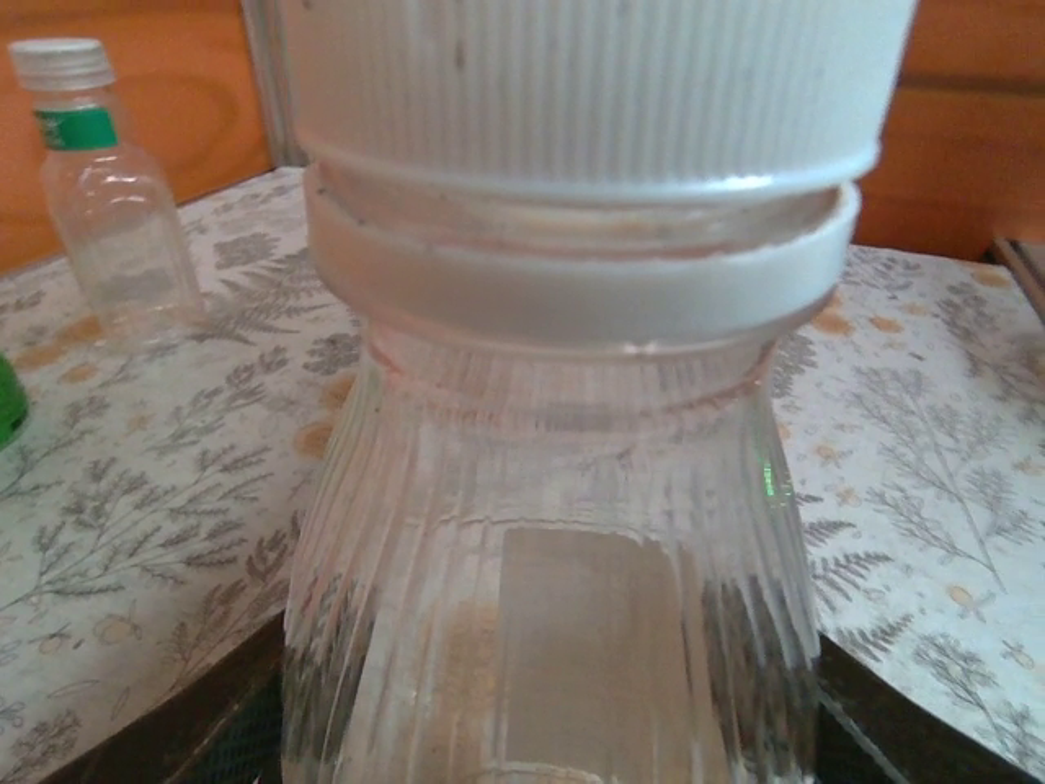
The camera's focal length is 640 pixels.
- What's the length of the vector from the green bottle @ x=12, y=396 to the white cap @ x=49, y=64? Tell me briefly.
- ~16.0 cm
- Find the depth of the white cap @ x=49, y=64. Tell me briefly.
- The depth is 29.9 cm.
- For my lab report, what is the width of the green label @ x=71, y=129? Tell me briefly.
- Approximately 1.8 cm.
